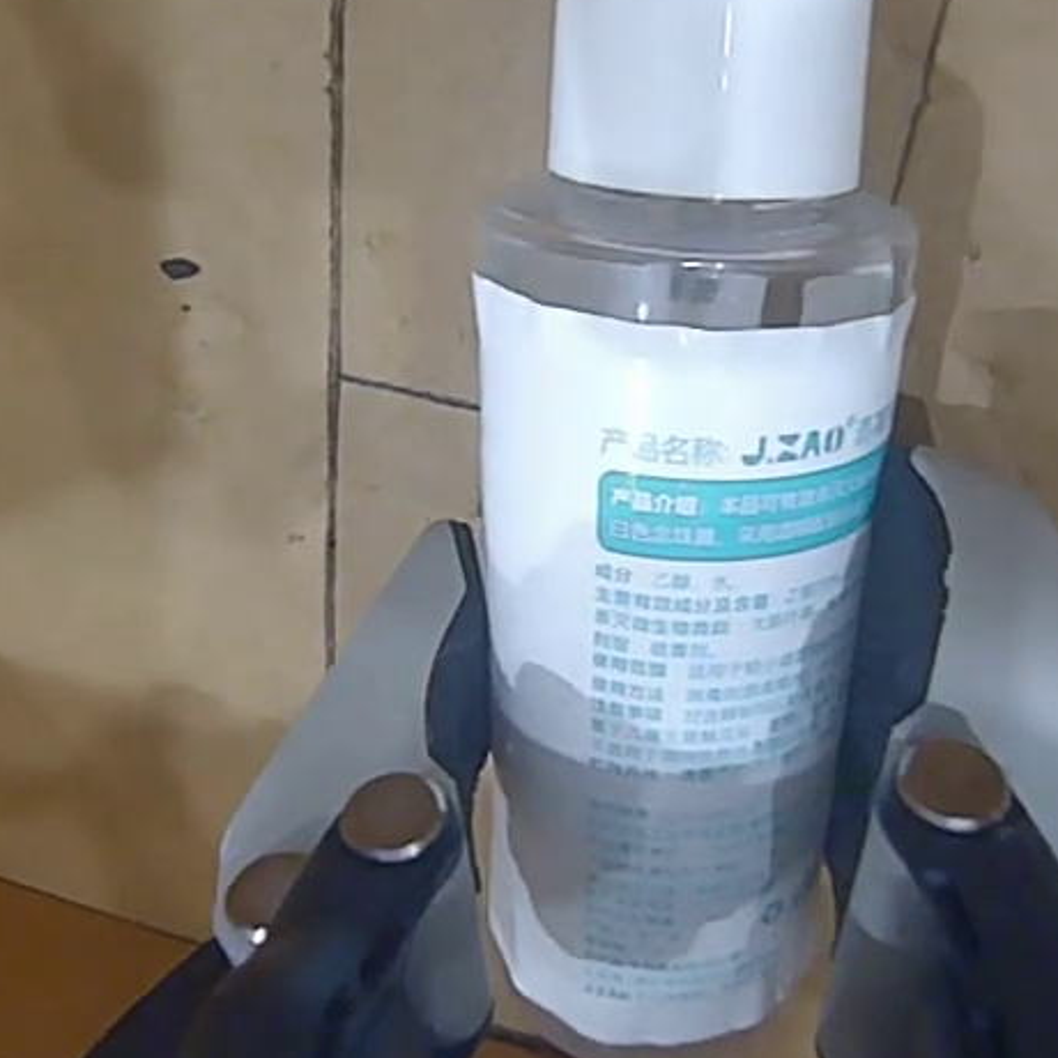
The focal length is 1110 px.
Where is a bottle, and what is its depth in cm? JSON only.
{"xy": [698, 290], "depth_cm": 8.6}
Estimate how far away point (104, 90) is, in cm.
12.5
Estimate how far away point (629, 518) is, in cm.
10.0
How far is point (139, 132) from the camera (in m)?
0.127
